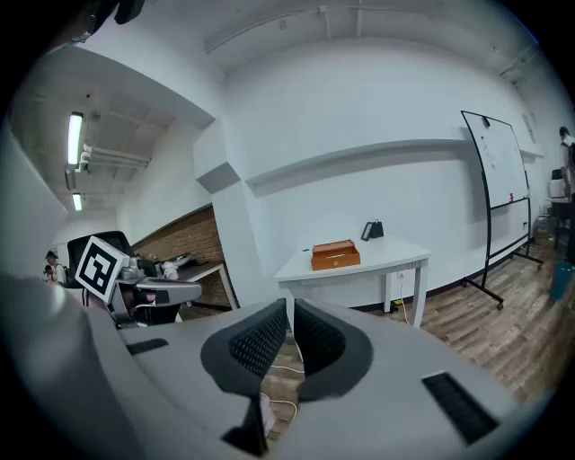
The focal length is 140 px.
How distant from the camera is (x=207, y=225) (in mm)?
1596

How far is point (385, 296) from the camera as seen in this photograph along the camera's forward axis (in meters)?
1.081

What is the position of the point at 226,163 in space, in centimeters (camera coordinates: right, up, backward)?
(-52.3, 56.7, -102.7)

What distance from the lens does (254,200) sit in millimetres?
1297

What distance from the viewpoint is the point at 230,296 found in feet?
5.274

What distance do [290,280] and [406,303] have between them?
138.6 centimetres

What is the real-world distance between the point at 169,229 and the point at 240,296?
1.722m

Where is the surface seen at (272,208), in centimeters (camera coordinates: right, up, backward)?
(-15.6, 21.5, -132.0)

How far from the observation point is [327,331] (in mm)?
68

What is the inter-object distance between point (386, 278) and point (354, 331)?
1.402 meters

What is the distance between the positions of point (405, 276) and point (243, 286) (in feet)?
5.374

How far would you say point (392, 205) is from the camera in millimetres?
1027

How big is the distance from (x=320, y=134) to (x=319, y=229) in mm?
828

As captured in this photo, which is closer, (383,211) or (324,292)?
(383,211)

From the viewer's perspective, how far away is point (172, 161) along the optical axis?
149.7 cm

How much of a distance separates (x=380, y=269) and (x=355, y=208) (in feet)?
2.254

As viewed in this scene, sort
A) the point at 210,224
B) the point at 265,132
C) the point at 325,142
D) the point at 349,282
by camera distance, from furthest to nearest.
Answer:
the point at 210,224 > the point at 349,282 > the point at 265,132 > the point at 325,142

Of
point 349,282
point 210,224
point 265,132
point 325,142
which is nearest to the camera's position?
point 325,142

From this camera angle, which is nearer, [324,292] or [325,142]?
[325,142]

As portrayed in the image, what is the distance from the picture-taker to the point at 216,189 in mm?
1244

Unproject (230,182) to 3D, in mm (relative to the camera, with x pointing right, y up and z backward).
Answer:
(-549, 454, -1189)

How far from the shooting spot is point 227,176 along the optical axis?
3.722 feet

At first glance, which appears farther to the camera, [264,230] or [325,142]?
[264,230]
